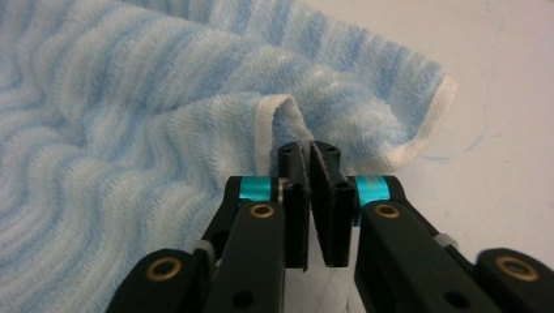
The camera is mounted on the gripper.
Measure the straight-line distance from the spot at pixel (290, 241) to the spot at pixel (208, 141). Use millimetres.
47 millimetres
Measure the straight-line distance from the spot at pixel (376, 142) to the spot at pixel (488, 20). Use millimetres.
186 millimetres
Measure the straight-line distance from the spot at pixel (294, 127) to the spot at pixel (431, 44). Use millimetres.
140 millimetres
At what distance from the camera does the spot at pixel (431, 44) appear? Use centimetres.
18.5 centimetres
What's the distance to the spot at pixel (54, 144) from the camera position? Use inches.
4.2 inches
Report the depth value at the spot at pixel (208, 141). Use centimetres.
10.1 centimetres
